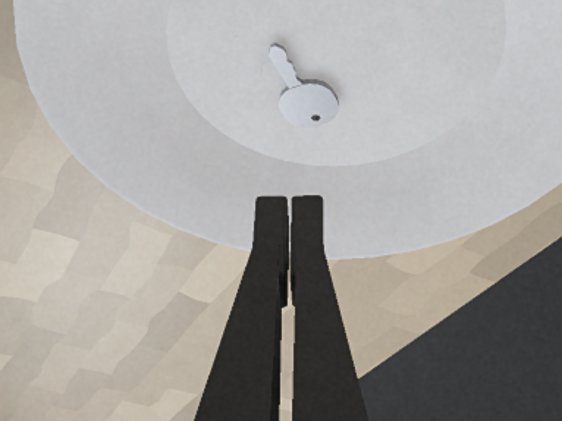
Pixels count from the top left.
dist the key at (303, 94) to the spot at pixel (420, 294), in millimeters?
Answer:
185 millimeters
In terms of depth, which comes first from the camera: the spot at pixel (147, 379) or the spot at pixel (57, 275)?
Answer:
The spot at pixel (57, 275)
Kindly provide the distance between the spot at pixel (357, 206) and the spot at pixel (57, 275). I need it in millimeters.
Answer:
188 millimeters
